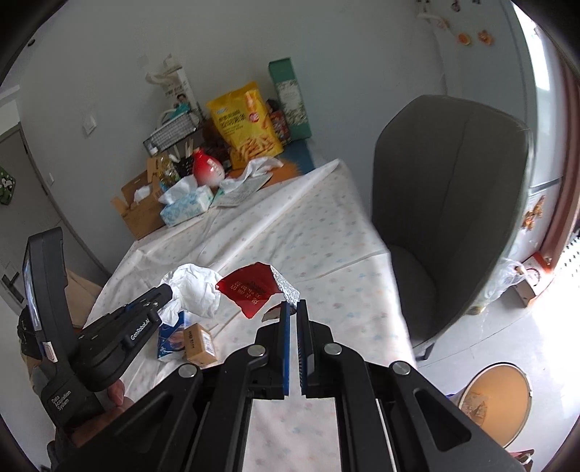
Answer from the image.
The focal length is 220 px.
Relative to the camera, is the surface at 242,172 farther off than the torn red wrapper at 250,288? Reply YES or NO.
YES.
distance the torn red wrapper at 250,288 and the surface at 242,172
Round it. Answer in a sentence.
It comes to 67 cm.
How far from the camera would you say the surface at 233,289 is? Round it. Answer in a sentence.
I'd say 15 cm.
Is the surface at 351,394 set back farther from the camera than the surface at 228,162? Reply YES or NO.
NO.
